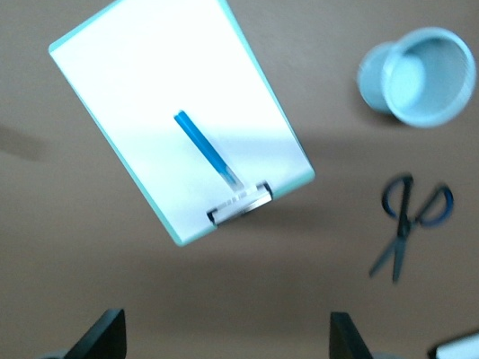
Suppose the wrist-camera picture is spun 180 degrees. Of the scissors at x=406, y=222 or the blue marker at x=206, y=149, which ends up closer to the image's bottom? the blue marker
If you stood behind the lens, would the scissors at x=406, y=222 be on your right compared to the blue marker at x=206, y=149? yes
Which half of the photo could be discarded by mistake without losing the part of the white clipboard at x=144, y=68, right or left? right
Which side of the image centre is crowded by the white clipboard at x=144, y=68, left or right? left
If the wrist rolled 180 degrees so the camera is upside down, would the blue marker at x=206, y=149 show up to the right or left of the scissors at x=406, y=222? right
